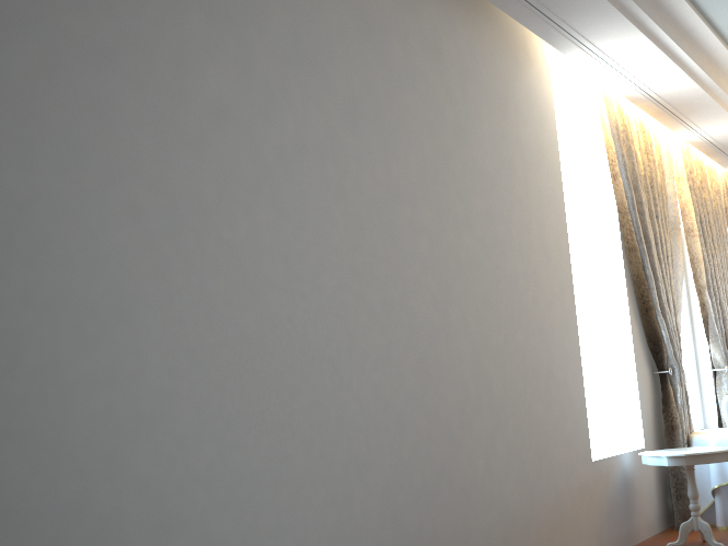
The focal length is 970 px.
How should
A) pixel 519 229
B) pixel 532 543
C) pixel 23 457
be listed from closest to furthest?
pixel 23 457 < pixel 532 543 < pixel 519 229

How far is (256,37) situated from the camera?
4.76m

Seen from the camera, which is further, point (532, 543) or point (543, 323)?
point (543, 323)

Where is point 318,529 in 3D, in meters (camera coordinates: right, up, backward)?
(-0.21, -1.20, -4.68)

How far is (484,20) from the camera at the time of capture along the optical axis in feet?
23.4

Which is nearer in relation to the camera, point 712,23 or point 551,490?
point 551,490

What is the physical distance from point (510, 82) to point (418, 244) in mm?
2170

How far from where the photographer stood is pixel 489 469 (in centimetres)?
623

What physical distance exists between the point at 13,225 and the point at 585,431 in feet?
17.6

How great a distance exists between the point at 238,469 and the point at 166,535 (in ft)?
1.57

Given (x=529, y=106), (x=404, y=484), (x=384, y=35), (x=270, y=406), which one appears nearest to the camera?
(x=270, y=406)

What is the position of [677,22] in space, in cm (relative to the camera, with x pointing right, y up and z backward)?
(258, 207, -779)

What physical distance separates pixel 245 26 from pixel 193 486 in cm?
217

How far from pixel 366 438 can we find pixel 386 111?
1.93 metres

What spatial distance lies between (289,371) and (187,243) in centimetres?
85

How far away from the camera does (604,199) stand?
923 centimetres

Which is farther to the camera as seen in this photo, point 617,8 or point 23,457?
point 617,8

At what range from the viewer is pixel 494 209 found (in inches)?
268

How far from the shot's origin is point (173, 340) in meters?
4.04

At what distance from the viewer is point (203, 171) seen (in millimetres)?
4314

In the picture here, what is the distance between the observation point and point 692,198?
36.6ft

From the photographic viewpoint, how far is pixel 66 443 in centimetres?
354

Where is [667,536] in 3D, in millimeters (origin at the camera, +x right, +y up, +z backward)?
(2683, -2331, -8591)
